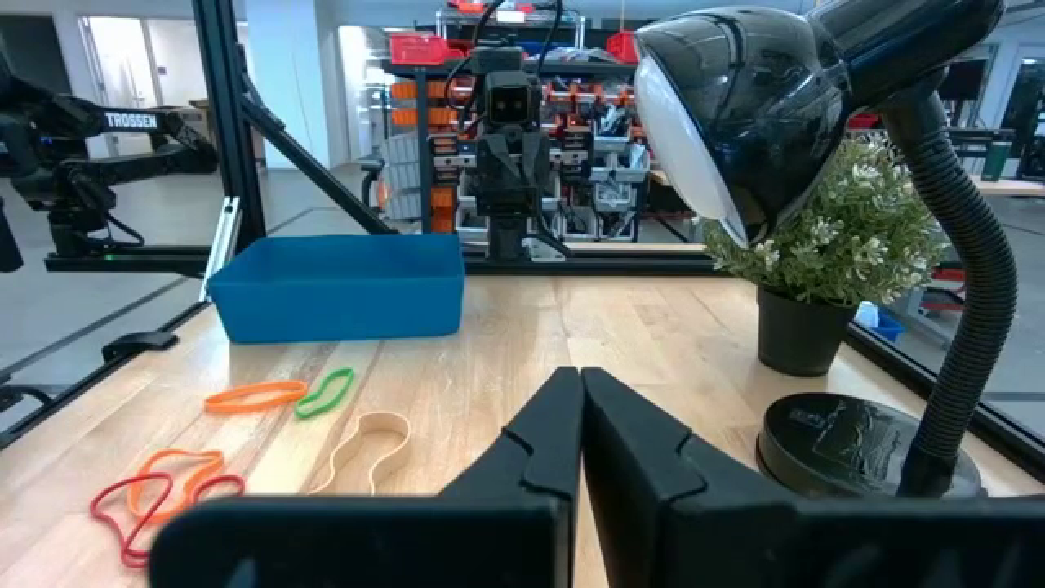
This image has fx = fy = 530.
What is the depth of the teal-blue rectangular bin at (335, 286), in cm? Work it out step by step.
Real size: about 23.8 cm
Edges: (209, 292), (462, 284)
Size in pixels = sqrt((462 - 209)^2 + (292 - 284)^2) = 253 px
Distance = focal length * real size / size in pixels = 530 * 23.8 / 253 = 49.9 cm
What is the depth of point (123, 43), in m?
4.739
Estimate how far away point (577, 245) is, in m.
0.836
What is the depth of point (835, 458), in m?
0.329
